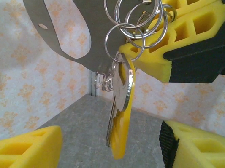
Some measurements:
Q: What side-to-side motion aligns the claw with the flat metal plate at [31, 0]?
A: left: 5.1 cm
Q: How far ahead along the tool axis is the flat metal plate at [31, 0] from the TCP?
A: 4.2 cm
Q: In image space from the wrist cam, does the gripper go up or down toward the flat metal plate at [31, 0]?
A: up
